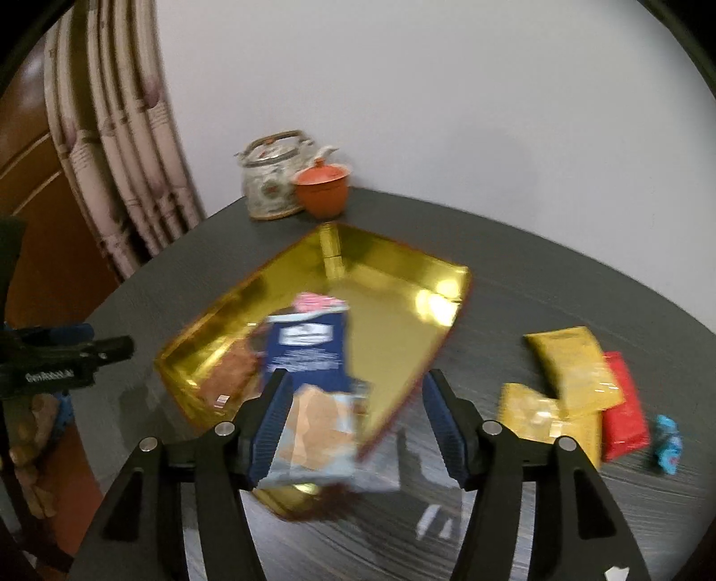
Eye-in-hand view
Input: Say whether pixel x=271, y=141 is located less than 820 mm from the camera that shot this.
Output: Yes.
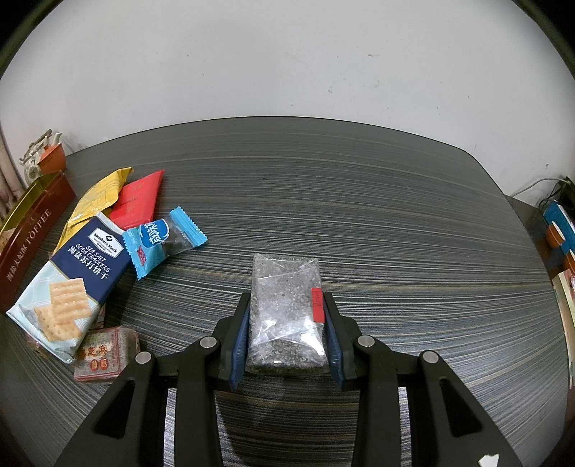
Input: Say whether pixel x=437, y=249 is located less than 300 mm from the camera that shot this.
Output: Yes.
